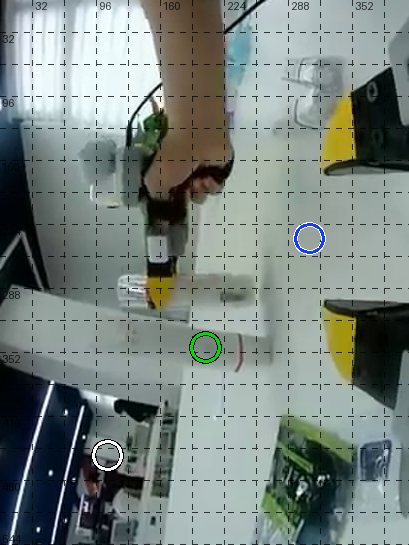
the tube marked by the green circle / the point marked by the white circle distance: 6.33 meters
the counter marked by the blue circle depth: 0.27 meters
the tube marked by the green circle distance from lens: 0.30 meters
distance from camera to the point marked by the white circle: 5.19 meters
